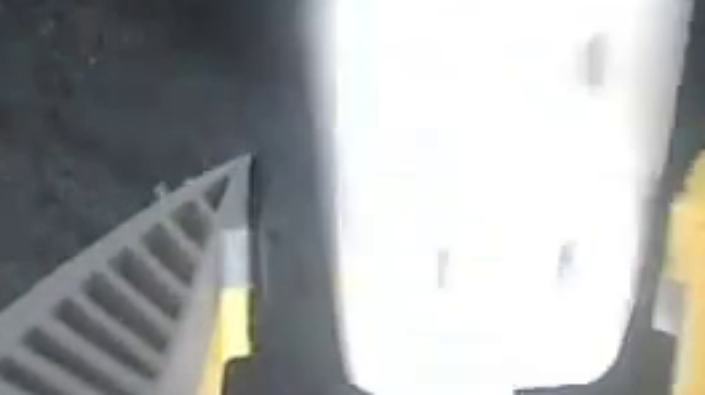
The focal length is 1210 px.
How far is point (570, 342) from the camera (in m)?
0.125
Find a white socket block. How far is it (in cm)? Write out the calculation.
Position in the image: (498, 36)
Edge pixels: (321, 153), (666, 153)
Span in the image = 666 - 321 = 345 px
True span: about 3.3 cm
Depth = focal length * true span / span in the image = 1210 * 3.3 / 345 = 11.6 cm
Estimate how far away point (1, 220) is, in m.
0.145
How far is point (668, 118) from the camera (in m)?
0.115
